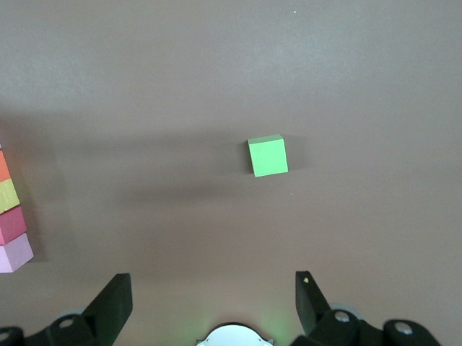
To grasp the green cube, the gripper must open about 2.4 inches.
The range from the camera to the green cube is 19.0 inches.
